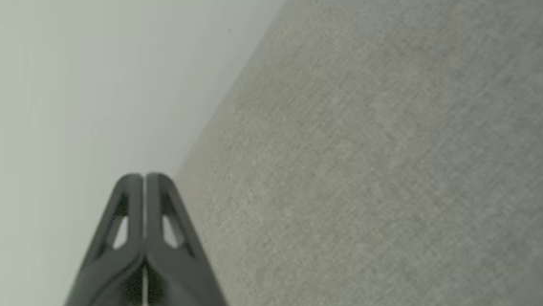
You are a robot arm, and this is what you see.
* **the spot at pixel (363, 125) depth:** 25 centimeters
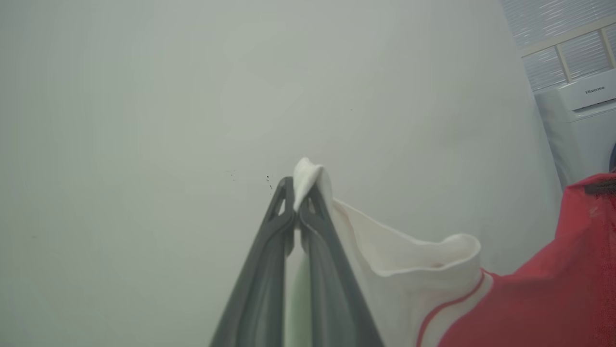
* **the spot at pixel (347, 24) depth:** 69 centimeters
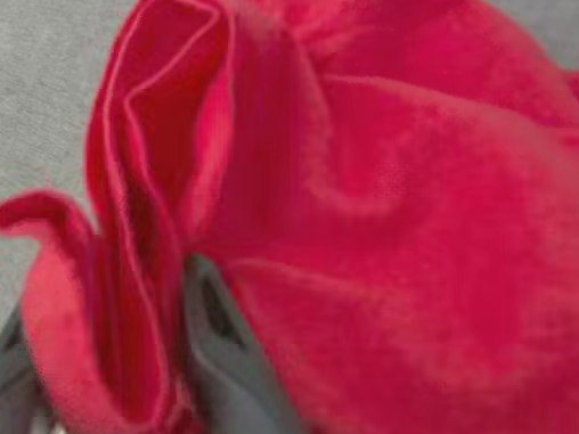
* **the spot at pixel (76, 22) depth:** 24 centimeters
